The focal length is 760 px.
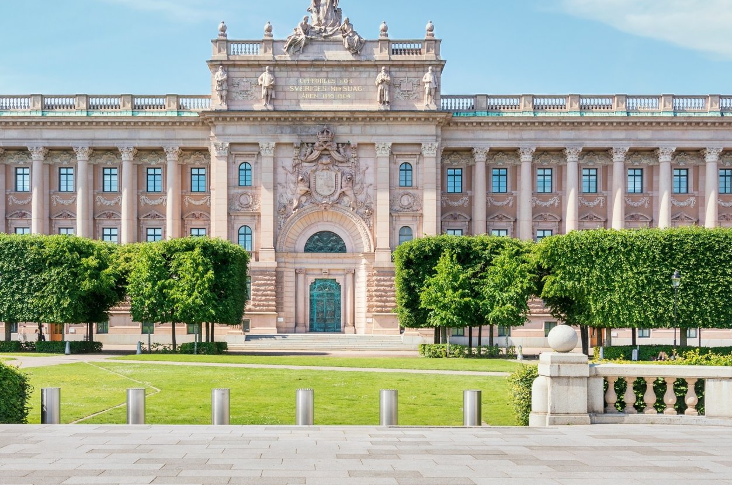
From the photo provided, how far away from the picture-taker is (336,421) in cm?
2251

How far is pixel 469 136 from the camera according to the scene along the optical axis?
7092 cm

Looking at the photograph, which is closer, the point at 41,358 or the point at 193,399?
the point at 193,399

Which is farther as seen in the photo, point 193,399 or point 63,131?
point 63,131

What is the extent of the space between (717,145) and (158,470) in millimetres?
69748

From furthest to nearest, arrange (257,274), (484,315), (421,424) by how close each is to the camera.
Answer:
1. (257,274)
2. (484,315)
3. (421,424)

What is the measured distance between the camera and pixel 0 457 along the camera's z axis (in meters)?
13.3

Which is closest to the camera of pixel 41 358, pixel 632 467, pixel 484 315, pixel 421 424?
pixel 632 467

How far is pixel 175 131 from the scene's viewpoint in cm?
6975

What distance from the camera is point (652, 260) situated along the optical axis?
48.1 m

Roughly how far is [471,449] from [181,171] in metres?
61.1

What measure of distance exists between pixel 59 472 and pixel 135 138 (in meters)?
61.2

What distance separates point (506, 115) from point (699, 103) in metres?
18.4

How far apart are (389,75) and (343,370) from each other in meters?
37.7

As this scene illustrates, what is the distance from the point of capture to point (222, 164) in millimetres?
66983

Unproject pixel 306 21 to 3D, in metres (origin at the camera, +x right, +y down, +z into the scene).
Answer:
(-5.39, -19.95, 68.03)

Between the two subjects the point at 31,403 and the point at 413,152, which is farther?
the point at 413,152

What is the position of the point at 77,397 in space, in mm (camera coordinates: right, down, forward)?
(-10065, 5402, 26016)

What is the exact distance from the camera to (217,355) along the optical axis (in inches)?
1890

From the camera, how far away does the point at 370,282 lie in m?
67.0

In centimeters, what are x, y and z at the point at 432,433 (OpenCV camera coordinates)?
(149, 435, 1740)

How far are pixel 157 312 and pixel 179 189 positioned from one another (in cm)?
2143

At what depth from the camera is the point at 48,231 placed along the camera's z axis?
2767 inches
